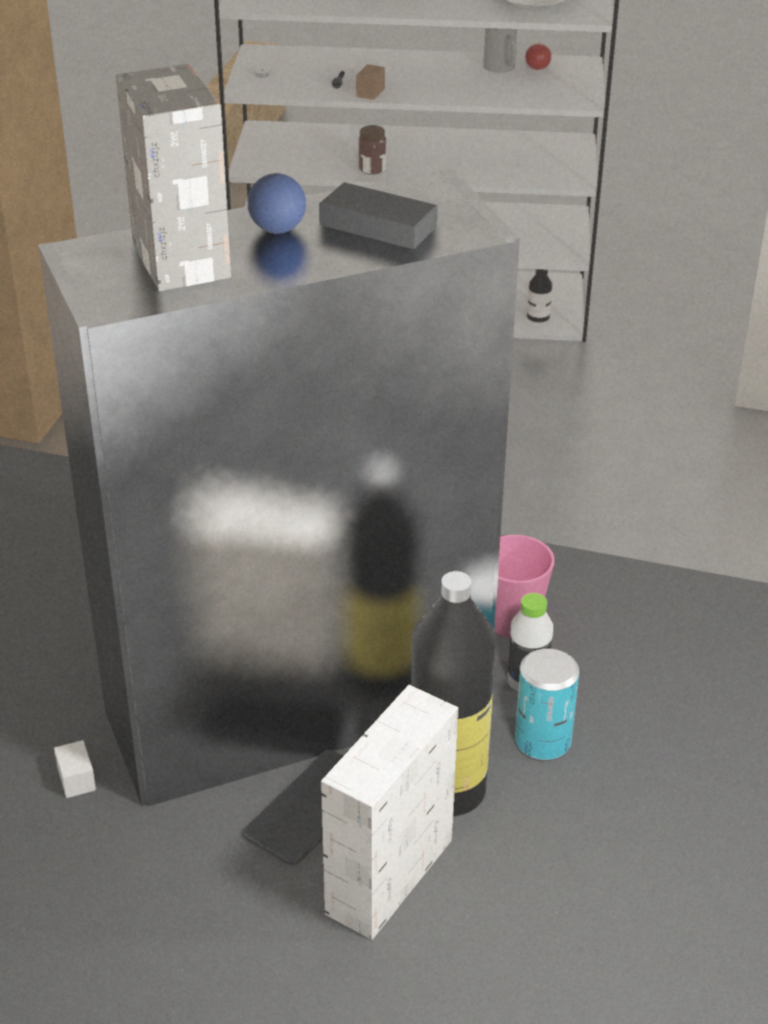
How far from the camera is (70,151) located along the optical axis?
4635 millimetres

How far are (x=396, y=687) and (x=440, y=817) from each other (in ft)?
0.625

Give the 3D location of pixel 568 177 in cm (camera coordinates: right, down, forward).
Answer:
(41.7, -75.5, 367.2)

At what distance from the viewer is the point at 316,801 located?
1.826m

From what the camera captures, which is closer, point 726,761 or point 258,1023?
point 258,1023

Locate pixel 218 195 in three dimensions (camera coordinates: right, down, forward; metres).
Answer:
(-0.148, -0.283, 1.452)

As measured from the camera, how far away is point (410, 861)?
5.594 feet

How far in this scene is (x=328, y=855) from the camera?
164.9 centimetres

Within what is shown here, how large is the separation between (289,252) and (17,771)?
2.350 ft

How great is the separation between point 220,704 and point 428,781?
10.20 inches

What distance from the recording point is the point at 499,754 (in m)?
1.895

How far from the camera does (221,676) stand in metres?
1.754

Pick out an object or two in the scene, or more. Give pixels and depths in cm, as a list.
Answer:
- bottle (459, 680): 168.9 cm

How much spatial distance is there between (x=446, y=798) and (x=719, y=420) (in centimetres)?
206.4

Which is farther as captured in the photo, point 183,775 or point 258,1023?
point 183,775

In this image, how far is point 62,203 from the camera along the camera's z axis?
342.9cm

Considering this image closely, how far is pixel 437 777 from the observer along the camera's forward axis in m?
1.686

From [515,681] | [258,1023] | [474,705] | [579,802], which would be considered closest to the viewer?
[258,1023]
